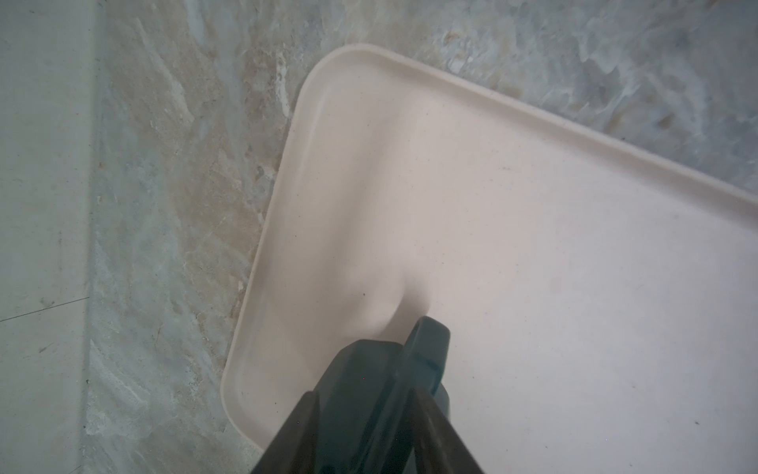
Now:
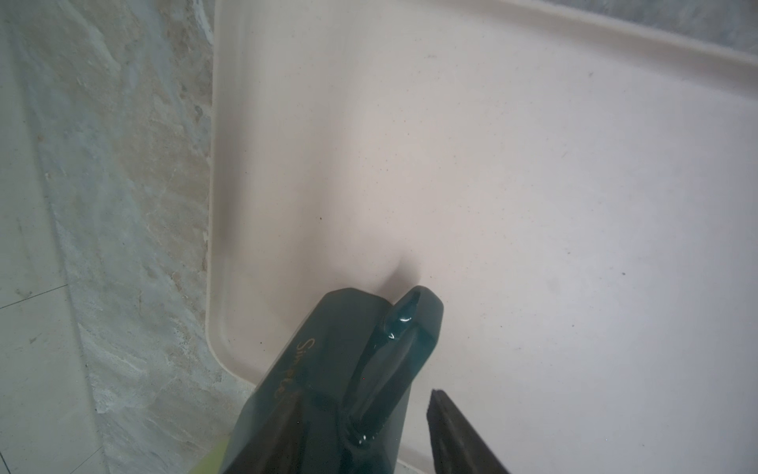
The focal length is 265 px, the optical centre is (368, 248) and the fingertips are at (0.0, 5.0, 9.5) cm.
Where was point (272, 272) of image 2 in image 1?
[303, 335]
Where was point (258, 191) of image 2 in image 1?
[305, 255]
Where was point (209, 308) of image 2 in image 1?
[231, 359]
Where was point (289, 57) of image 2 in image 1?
[361, 142]
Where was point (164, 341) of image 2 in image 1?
[173, 377]
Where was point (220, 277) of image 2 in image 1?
[248, 330]
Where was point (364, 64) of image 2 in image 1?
[436, 162]
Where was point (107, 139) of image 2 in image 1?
[165, 178]
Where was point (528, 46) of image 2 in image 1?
[610, 180]
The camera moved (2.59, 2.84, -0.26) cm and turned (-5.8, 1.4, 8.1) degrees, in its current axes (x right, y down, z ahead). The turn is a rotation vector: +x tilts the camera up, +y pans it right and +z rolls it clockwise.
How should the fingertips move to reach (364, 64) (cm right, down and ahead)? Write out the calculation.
In image 1: (436, 162)
Lens distortion: small, but non-square pixels can throw off triangulation
Estimated depth ≈ 13.3 cm
Right of the camera ≈ -0.2 cm
Down from the camera ≈ -8.7 cm
From the fingertips = (right, down, depth) - fingertips = (-0.2, -8.7, 13.3) - (0.0, 5.0, 9.5) = (-0.2, -13.7, 3.8) cm
If I closed now, would that point be between the fingertips? no
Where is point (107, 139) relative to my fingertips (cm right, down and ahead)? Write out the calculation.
In image 1: (165, 178)
Lens distortion: small
Corrected for the turn = (165, 178) rotated by (5.8, -1.4, -8.1) degrees = (139, 178)
Parallax in y = 178 - 139 = 39 px
Pixels from centre = 178 - 248 = -70 px
Depth = (focal length · move down - pixels from centre · move ahead) / parallax = (265 · 2.84 - (-70) · (-0.26)) / 39 = (752.6 - 18.2) / 39 = 734.4 / 39 = 18.8 cm
Right of the camera ≈ -18.5 cm
Down from the camera ≈ -7.3 cm
From the fingertips = (right, down, depth) - fingertips = (-18.5, -7.3, 18.8) - (0.0, 5.0, 9.5) = (-18.5, -12.3, 9.3) cm
If I closed now, would that point be between the fingertips? no
